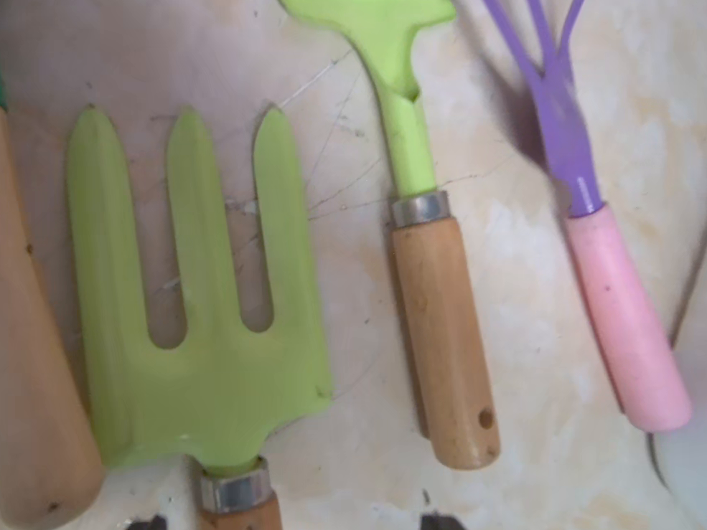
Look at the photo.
**Please tell me whether the point at (6, 463) or the point at (464, 391) is farther from the camera.**
The point at (464, 391)

**Find the real distance, not the image one, between the point at (49, 198) and the point at (235, 153).**
55 mm

**Give the depth of the point at (235, 153) relative to the camera.**
148 mm

**Estimate depth: the point at (285, 120).**
155 mm

**Can you estimate how far the point at (464, 391) is from the point at (301, 95)?**
107 mm

**If you measured from the camera, would the point at (49, 198) or the point at (537, 137) be closer?**
The point at (49, 198)

